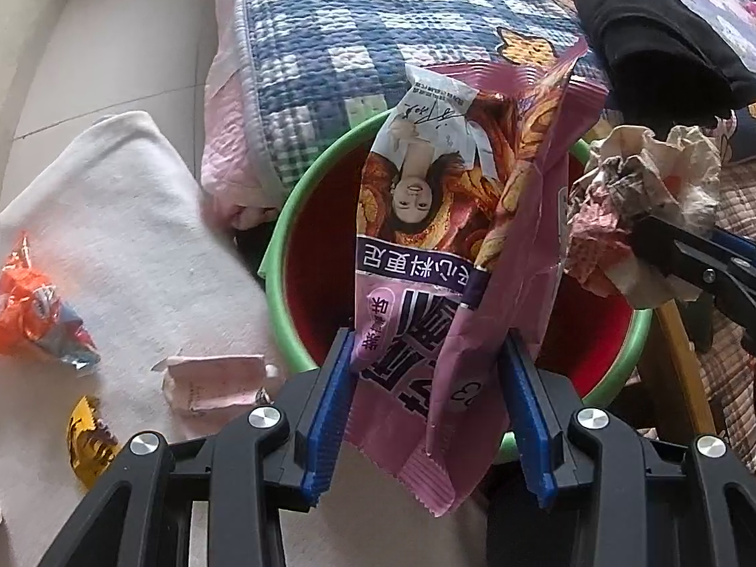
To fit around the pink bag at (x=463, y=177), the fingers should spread 0.060 metres.
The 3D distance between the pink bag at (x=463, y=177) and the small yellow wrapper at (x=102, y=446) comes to 0.284 metres.
